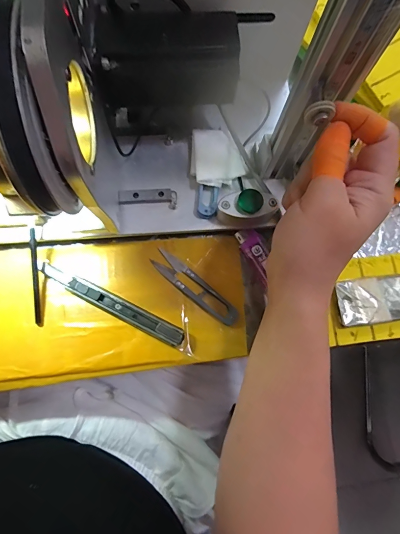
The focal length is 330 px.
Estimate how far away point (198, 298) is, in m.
0.331
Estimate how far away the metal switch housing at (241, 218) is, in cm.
32.3
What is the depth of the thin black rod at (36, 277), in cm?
31.8
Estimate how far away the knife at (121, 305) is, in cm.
32.3
